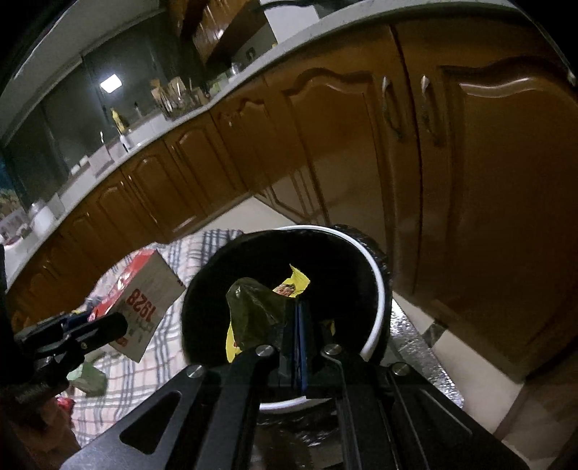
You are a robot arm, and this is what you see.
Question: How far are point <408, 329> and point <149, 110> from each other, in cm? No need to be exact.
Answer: approximately 221 cm

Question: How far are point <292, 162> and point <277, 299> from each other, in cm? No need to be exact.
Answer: approximately 70 cm

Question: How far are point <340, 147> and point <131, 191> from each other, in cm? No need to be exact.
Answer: approximately 136 cm

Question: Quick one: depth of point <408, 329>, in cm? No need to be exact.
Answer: approximately 39 cm

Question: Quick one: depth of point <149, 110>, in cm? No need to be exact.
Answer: approximately 133 cm

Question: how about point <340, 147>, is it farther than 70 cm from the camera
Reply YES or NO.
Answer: NO

